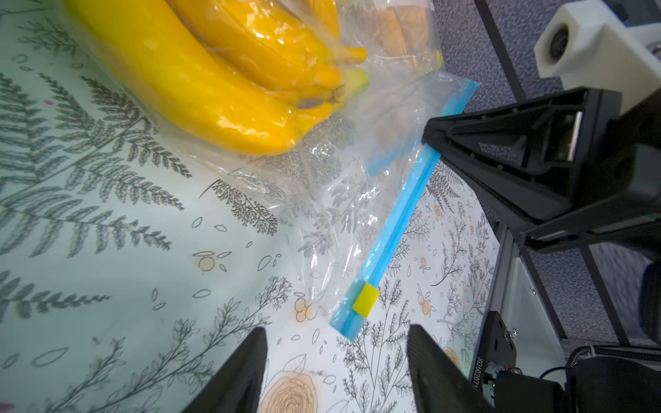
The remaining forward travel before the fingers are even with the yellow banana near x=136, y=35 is 1.8 in.
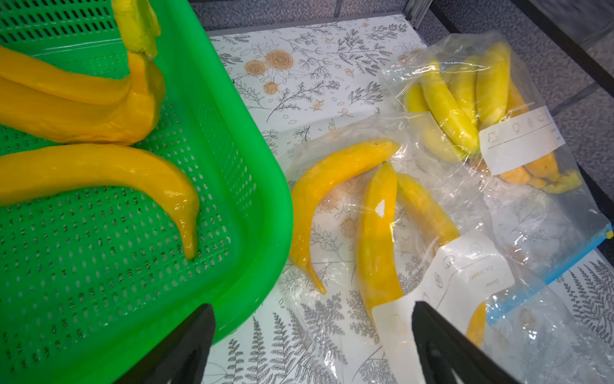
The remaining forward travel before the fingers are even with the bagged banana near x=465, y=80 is 9.2 in.
